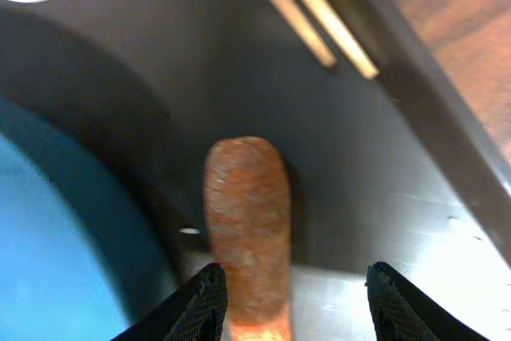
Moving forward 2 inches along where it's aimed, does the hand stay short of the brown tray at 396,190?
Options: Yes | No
No
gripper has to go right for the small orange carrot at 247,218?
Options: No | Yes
No
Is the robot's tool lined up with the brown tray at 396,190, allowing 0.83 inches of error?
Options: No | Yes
No
